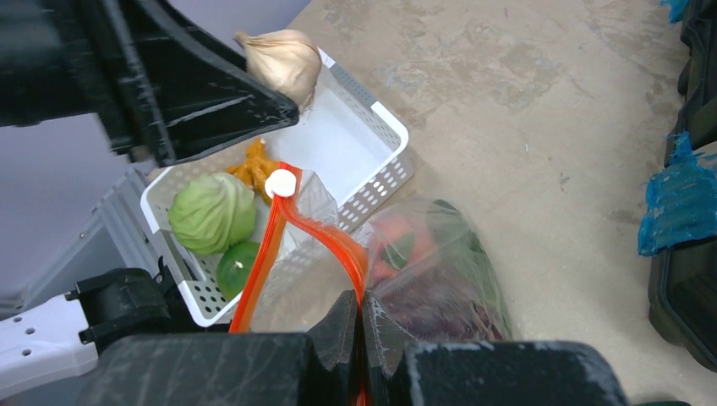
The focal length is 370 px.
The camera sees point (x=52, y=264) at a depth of 59.8 cm.
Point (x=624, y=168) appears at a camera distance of 37.2 cm.
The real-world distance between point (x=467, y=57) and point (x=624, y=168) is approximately 22.6 cm.
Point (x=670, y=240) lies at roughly 24.5 cm from the camera.
